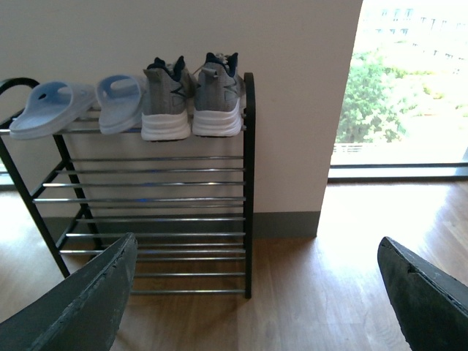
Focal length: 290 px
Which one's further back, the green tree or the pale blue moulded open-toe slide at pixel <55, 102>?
the green tree
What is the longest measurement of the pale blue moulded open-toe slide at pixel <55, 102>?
15 centimetres
